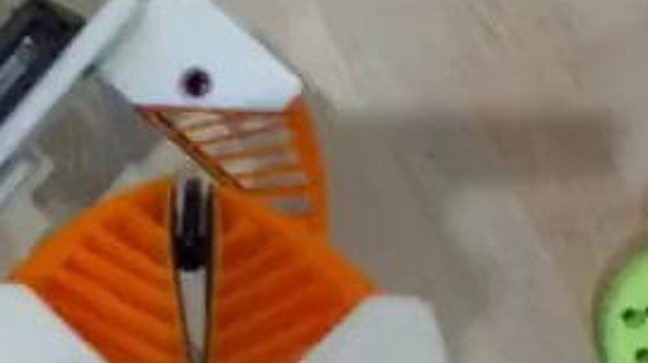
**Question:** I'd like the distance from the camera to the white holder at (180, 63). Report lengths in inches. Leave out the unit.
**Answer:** 10.3

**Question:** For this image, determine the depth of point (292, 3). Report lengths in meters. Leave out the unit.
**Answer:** 0.437

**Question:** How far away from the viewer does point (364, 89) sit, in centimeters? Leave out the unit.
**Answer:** 44.0

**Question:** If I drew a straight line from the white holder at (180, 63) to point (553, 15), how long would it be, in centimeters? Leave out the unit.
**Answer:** 23.5

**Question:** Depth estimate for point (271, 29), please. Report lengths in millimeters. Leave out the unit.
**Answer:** 438

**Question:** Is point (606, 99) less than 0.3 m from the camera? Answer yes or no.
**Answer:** No.

